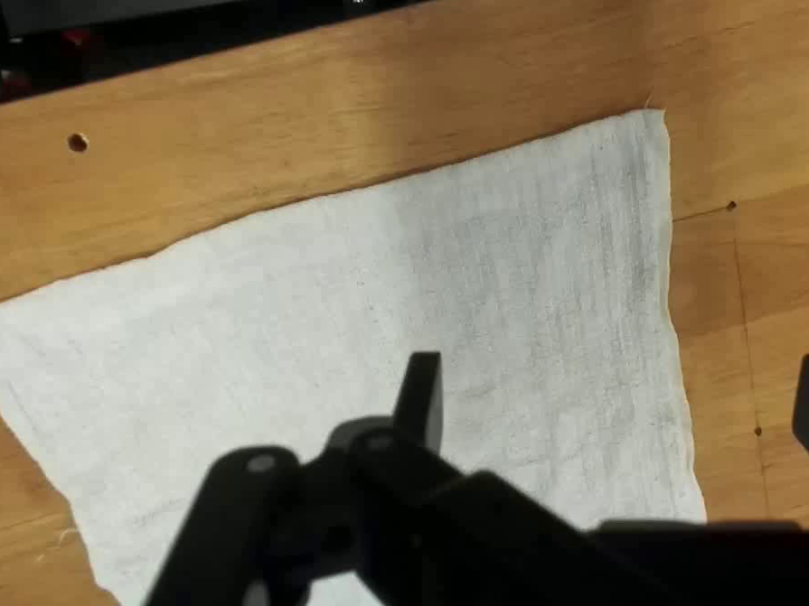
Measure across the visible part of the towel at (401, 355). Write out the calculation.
Physical span ≈ 37.5 cm
Endpoints: (2, 416), (668, 315)
Apparent span = √((668 − 2)² + (416 − 315)²) = 674 px
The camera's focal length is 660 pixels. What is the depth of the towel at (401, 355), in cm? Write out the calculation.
Distance from the camera = focal length × physical span ÷ apparent span = 660 × 37.5 ÷ 674 = 36.7 cm
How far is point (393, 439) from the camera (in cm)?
11.6
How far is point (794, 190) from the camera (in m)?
0.376
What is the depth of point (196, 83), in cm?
32.3
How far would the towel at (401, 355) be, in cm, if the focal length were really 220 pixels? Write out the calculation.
Distance from the camera = focal length × physical span ÷ apparent span = 220 × 37.5 ÷ 674 = 12.2 cm
